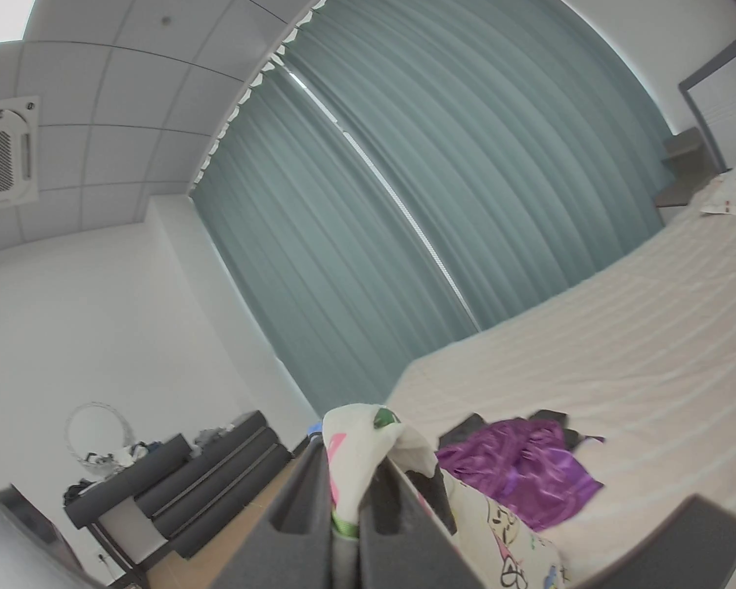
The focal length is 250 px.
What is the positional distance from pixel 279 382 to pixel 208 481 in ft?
3.433

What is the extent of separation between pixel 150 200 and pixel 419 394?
295.0 centimetres

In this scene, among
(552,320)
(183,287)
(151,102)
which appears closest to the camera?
(552,320)

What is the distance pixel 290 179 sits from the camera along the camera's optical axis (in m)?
1.728

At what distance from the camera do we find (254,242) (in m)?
2.038

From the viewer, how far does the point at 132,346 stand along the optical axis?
5.102 feet

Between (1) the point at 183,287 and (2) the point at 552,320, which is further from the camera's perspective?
(1) the point at 183,287

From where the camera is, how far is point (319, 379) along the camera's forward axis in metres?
2.117

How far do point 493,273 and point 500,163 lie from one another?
1.936ft

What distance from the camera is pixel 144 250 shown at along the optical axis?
199.2 centimetres

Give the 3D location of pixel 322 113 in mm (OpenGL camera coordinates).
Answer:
(-279, 1235, -1495)

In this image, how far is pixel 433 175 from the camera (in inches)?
53.22

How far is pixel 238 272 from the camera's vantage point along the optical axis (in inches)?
87.62

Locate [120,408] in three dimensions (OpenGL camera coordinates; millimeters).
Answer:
(-1881, -870, -1272)

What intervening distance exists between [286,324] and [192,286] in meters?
0.918

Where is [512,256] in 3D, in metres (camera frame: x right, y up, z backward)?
(0.790, 0.211, -1.289)

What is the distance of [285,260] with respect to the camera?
193.7 centimetres

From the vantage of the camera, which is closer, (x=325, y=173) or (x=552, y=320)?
(x=552, y=320)

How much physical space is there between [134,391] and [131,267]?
121.5 cm

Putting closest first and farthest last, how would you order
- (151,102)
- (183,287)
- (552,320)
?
(552,320)
(151,102)
(183,287)

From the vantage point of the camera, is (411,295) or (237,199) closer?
(411,295)

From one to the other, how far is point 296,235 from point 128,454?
202.8 cm

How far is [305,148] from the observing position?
5.293 feet
